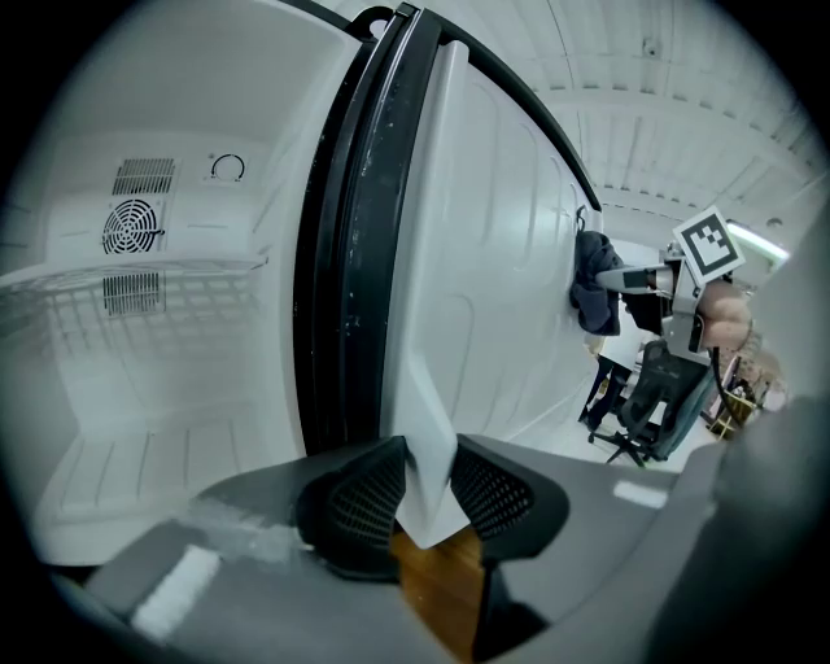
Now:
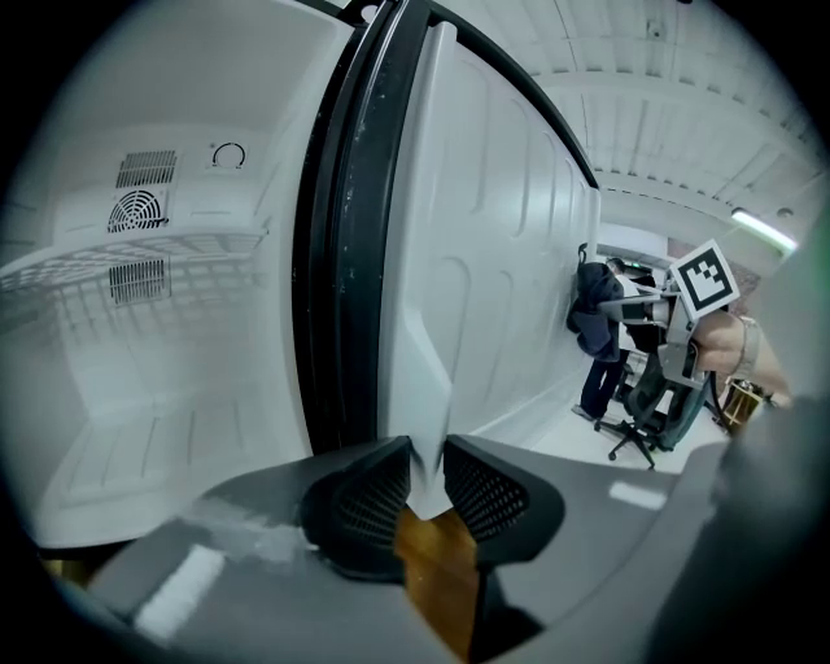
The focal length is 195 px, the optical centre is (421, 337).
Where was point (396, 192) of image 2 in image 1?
[404, 231]
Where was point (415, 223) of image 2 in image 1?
[423, 265]
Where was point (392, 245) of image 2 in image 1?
[398, 287]
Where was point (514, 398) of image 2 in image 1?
[511, 426]
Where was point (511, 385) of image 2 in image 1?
[509, 414]
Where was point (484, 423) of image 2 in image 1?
hidden
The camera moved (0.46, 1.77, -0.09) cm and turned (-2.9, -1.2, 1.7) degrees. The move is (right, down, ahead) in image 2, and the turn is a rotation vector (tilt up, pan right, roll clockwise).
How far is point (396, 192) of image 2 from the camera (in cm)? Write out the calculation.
In image 1: (404, 231)
Lens distortion: too large to triangulate
Estimated depth: about 8.3 cm
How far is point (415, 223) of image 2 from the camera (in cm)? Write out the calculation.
In image 1: (423, 265)
Lens distortion: too large to triangulate
Estimated depth: about 8.9 cm
